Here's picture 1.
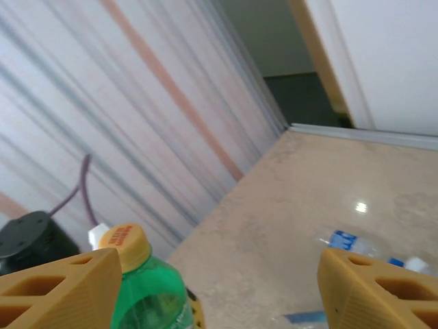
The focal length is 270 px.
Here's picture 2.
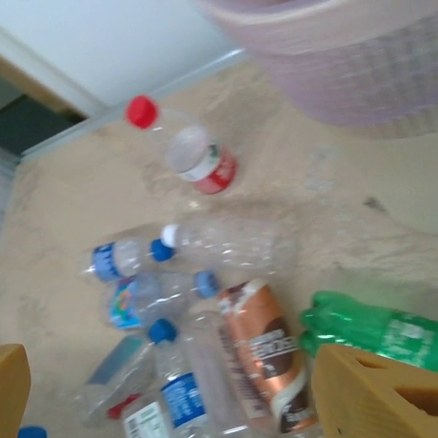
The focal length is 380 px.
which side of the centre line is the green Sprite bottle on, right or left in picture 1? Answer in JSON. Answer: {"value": "left"}
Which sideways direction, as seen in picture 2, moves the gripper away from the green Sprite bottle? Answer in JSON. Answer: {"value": "left"}
